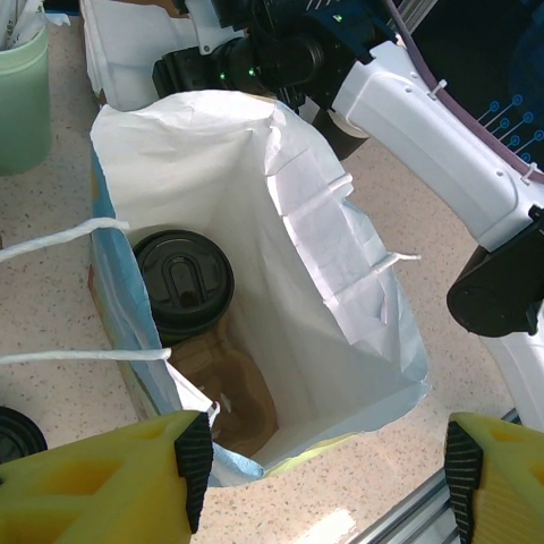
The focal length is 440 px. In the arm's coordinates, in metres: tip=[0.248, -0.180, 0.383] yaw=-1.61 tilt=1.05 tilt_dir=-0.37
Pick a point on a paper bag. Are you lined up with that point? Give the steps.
Paper bag: pixel (330, 260)
Going straight down, the gripper lands at: (120, 483)
Offset right in the picture ≈ 0.079 m
Offset up in the picture ≈ 0.130 m
Picture right, in the arm's axes = (cos(yaw), sin(yaw)) = (cos(-1.61), sin(-1.61)) = (-0.039, -0.999)
Picture up, in the arm's axes = (-sin(yaw), cos(yaw)) = (0.999, -0.039)
Move = offset right × picture right + offset up × picture up = 0.079 × (-0.039, -0.999) + 0.130 × (0.999, -0.039) = (0.127, -0.084) m
New position = tip + move = (0.248, -0.180) + (0.127, -0.084) = (0.375, -0.264) m
Length of the move = √(0.127² + (-0.084)²) = 0.152 m
Lined up (within 0.02 m)? 0.152 ≥ 0.02, so no
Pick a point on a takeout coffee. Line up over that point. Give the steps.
Takeout coffee: pixel (185, 283)
Going straight down, the gripper lands at: (120, 483)
Offset right in the picture ≈ 0.006 m
Offset up in the picture ≈ 0.139 m
Picture right, in the arm's axes = (cos(yaw), sin(yaw)) = (cos(-1.61), sin(-1.61)) = (-0.039, -0.999)
Picture up, in the arm's axes = (-sin(yaw), cos(yaw)) = (0.999, -0.039)
Move = offset right × picture right + offset up × picture up = 0.006 × (-0.039, -0.999) + 0.139 × (0.999, -0.039) = (0.139, -0.011) m
New position = tip + move = (0.248, -0.180) + (0.139, -0.011) = (0.387, -0.191) m
Length of the move = √(0.139² + (-0.011)²) = 0.139 m
Lined up before the move (within 0.02 m)? 0.139 ≥ 0.02, so no
